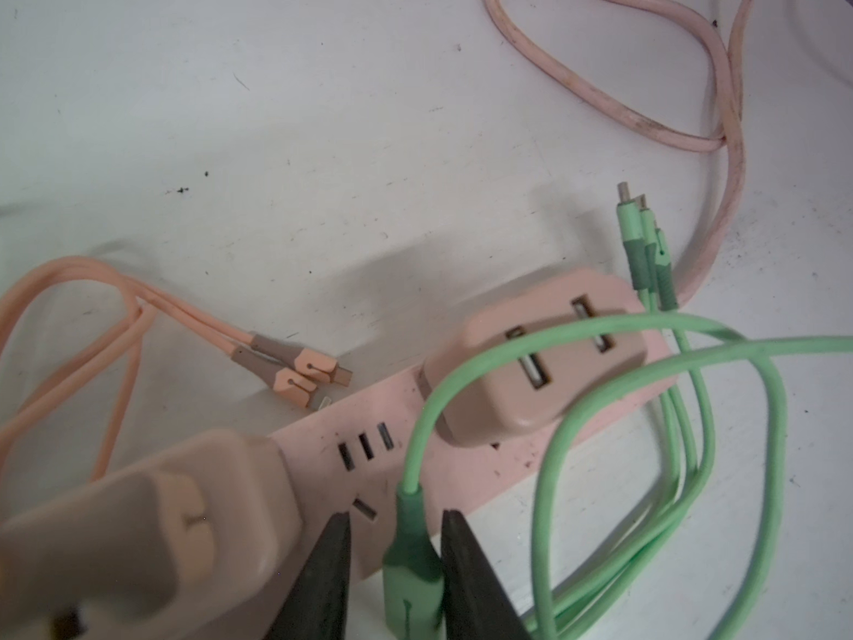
Input: I want to know the distance between the gripper fingertips and the green plug at (410, 572). Measure in cm. A rough figure will do.
Output: 1 cm
